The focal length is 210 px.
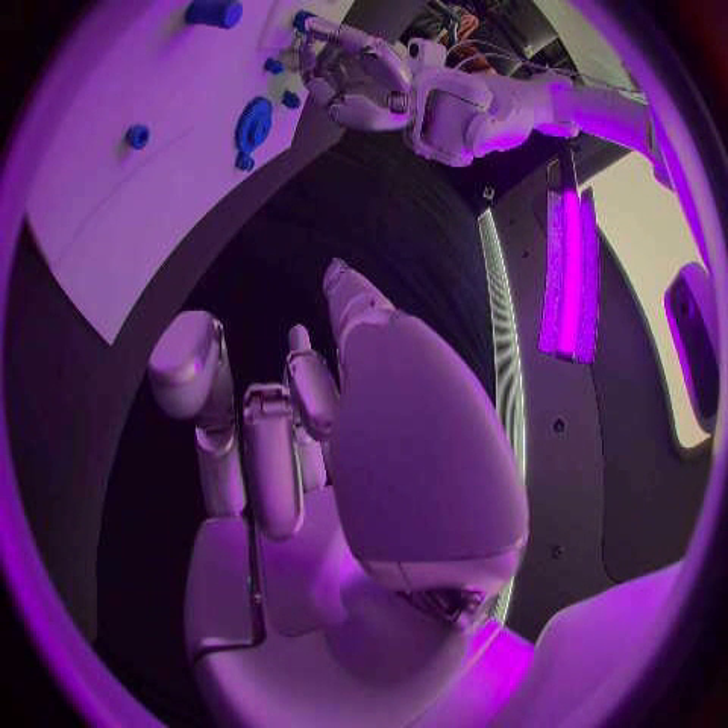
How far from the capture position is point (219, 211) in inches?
9.35

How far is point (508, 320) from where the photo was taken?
157.6cm

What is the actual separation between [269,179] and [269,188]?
0.024m

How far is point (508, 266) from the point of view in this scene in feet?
5.839

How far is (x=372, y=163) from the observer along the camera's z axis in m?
1.273

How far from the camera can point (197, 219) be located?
0.613 ft

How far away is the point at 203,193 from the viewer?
0.560ft

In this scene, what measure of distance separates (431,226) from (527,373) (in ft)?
3.965

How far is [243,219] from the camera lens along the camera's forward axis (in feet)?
1.046

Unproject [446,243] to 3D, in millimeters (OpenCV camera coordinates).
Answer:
(753, -828, 1540)

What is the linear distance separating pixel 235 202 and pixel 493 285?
7.683ft

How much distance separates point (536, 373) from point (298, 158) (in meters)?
1.777

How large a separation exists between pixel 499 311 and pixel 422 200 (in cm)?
110.2

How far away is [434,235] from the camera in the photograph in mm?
1449

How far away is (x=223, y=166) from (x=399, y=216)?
130.4 centimetres

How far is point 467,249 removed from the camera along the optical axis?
182.7cm

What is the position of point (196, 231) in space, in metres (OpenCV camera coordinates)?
(-0.221, -0.147, 0.208)

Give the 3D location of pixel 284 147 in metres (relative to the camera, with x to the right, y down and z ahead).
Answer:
(-0.137, -0.325, 0.288)
